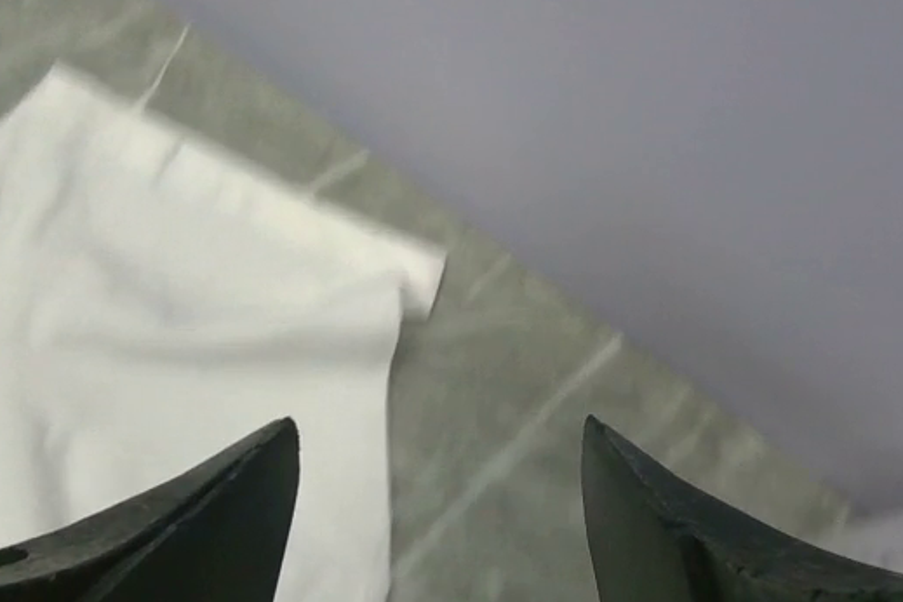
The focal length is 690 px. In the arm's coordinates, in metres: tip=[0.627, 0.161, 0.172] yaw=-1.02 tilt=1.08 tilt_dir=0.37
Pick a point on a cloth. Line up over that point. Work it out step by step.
Cloth: at (117, 300)
Going straight down, the gripper lands at: (344, 456)
Offset right in the picture ≈ -0.091 m
Offset up in the picture ≈ 0.060 m
Picture right, in the arm's axes = (cos(yaw), sin(yaw)) = (cos(-1.02), sin(-1.02)) = (0.523, -0.852)
Picture up, in the arm's axes = (-sin(yaw), cos(yaw)) = (0.852, 0.523)
Move = offset right × picture right + offset up × picture up = -0.091 × (0.523, -0.852) + 0.060 × (0.852, 0.523) = (0.004, 0.109) m
Target = tip + move = (0.627, 0.161) + (0.004, 0.109) = (0.631, 0.270) m
Length of the move = √(0.004² + 0.109²) = 0.109 m
Lined up before the move (within 0.02 m)? 0.109 ≥ 0.02, so no
